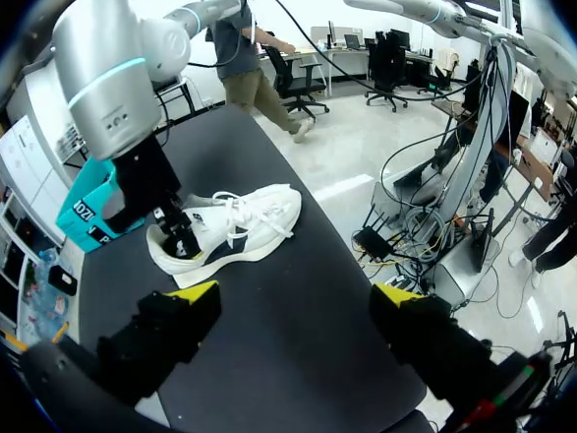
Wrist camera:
Query: Identify whichever of point x=398, y=186 and the shoe at x=249, y=222 lies farther from the camera.
A. the shoe at x=249, y=222
B. point x=398, y=186
Result: B
Query: Relative to the camera, is point x=171, y=148 nearer than point x=184, y=257?
A. No
B. Yes
Result: A
Query: Guess how far point x=383, y=103 is from the lens.
A. 96.2 in
B. 183.3 in
Result: A
Query: Where along the depth axis is point x=148, y=74, counting from the camera?
A. 9.4 in
B. 5.8 in
Result: B
